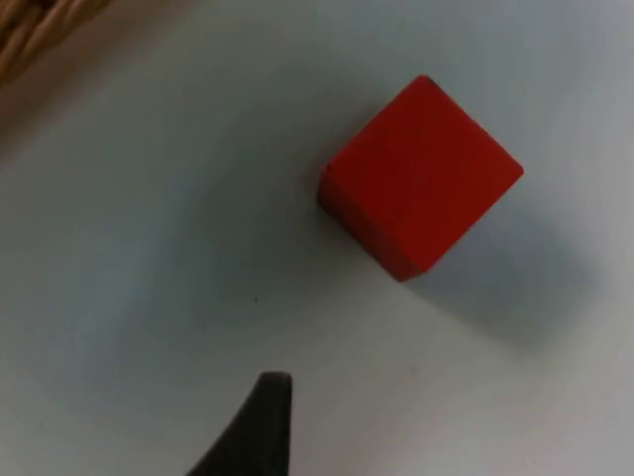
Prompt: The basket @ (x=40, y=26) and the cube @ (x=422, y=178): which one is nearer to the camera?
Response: Of the cube @ (x=422, y=178) and the basket @ (x=40, y=26), the one nearer the lens is the cube.

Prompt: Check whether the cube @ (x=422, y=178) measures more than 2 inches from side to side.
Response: Yes.

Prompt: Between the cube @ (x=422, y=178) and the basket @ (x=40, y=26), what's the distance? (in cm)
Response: The actual distance between the cube @ (x=422, y=178) and the basket @ (x=40, y=26) is close to 15.4 centimeters.

